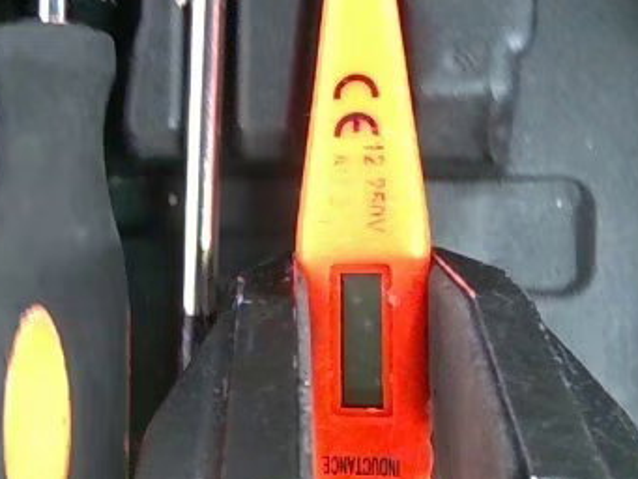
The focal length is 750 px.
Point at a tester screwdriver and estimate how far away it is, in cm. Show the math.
Location: (352, 253)
Opposite edges: (294, 273), (429, 272)
Span in pixels = √((429 − 294)² + (273 − 272)²) = 135 px
Actual span ≈ 1.7 cm
Depth = focal length × actual span ÷ span in pixels = 750 × 1.7 ÷ 135 = 9.4 cm
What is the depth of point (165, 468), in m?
0.062
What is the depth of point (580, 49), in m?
0.118
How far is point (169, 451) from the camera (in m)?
0.064
